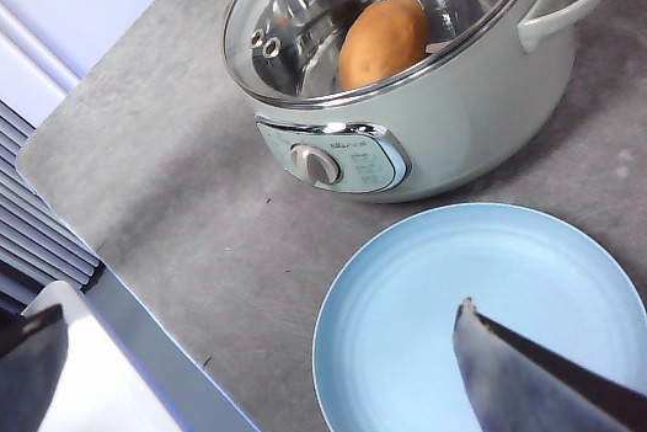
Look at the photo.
Question: Looking at the image, is the plate at (x=401, y=337) situated on the gripper's left or right?
Answer: right

Question: For alignment with the potato at (x=384, y=41), what lateral step should the arm take (millimeters)? A rough figure will do.
Answer: 89 to the right

Question: How far should the end effector advance along its axis to be level with the potato at (x=384, y=41) (millimeters)? A rough figure will do. Number only.
Answer: 307

Question: Along the line the hand is pointing, how far ahead of the fingertips does the plate at (x=401, y=337) lie (millimeters)? A rough figure will do. Number only.
Answer: 211

